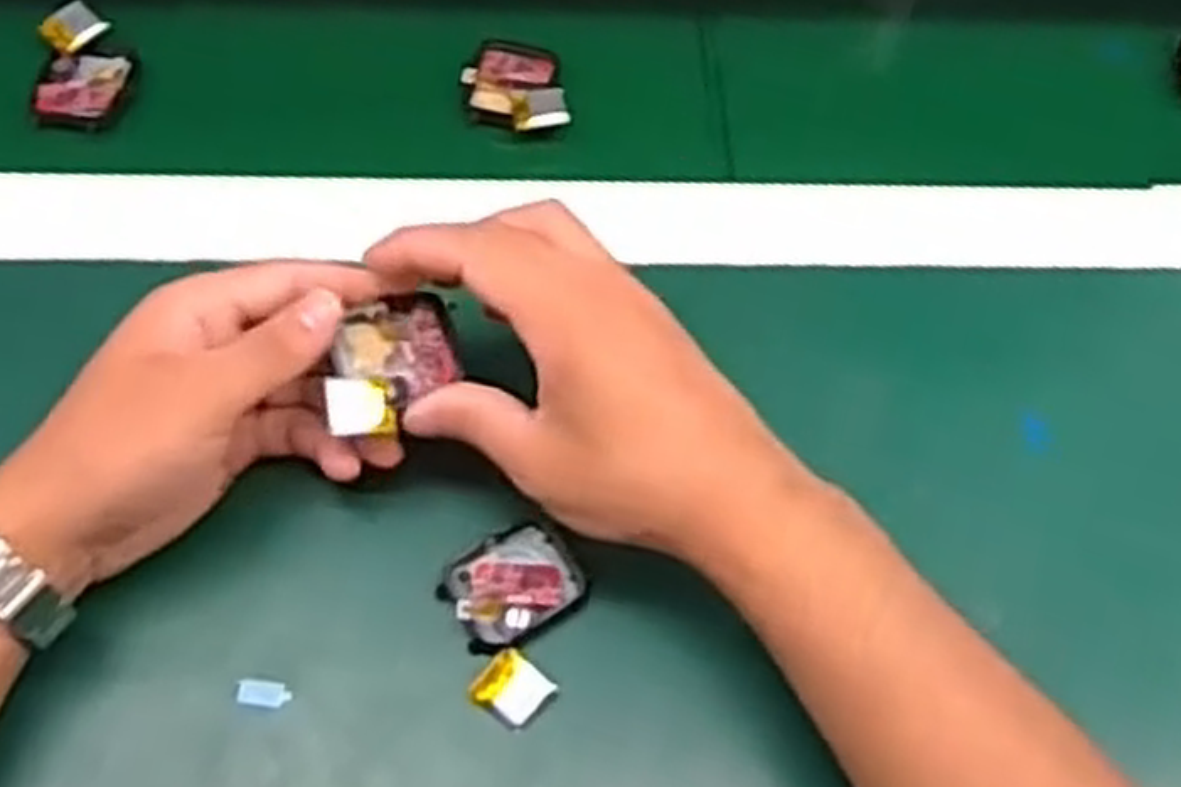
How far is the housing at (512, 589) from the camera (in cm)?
45.7
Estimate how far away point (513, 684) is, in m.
0.44
